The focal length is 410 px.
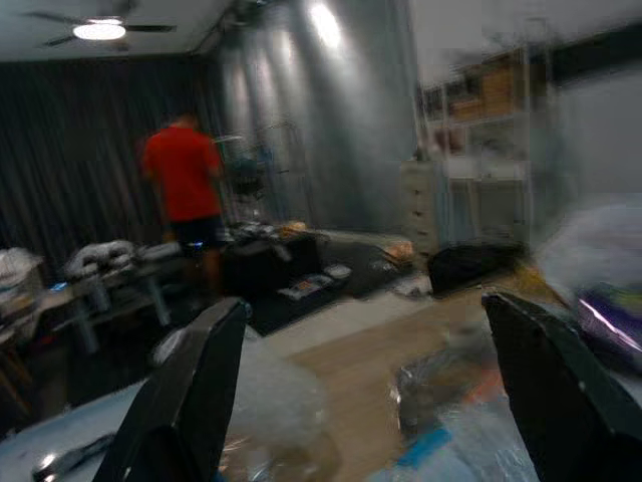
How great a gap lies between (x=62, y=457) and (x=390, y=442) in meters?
0.326

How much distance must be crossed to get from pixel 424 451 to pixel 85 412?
430 millimetres

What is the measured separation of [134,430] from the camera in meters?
0.064

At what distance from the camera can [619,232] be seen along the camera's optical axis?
18.01 inches

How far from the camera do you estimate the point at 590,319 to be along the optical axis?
0.378 m

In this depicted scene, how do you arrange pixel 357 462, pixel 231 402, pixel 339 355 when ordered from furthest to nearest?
pixel 339 355 → pixel 357 462 → pixel 231 402

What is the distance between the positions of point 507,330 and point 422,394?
35.5 centimetres

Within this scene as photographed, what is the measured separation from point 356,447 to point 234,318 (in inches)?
13.47

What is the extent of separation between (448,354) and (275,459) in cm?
22.9

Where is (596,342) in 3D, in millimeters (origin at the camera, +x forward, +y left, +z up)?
(364, -243, -93)

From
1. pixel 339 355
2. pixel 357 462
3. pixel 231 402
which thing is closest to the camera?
pixel 231 402

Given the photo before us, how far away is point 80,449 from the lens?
403 mm

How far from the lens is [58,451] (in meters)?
0.423

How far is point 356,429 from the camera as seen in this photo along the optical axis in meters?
0.409

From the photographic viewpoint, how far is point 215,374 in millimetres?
83

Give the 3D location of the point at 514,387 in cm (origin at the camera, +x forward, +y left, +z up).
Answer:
(9.3, -4.3, -3.4)

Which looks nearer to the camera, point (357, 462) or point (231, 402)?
point (231, 402)

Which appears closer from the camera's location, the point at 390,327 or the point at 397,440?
the point at 397,440

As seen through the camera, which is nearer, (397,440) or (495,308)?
(495,308)

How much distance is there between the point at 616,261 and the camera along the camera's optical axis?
44.4 cm

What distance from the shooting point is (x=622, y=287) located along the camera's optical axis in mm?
418

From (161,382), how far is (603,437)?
0.239 feet

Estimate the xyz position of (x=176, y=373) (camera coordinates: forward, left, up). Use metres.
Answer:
(0.074, 0.027, -0.024)
